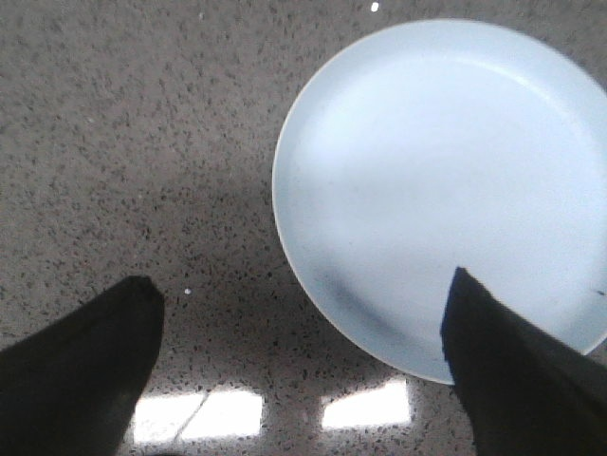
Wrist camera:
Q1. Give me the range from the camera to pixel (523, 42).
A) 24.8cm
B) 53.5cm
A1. A

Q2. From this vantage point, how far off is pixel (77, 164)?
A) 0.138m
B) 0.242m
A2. B

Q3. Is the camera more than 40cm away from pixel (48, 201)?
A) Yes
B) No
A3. B

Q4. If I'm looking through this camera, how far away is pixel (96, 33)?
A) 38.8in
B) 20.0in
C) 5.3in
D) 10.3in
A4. D

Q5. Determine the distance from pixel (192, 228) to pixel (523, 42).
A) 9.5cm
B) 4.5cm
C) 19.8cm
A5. C

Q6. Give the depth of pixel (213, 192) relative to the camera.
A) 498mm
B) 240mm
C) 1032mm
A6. B

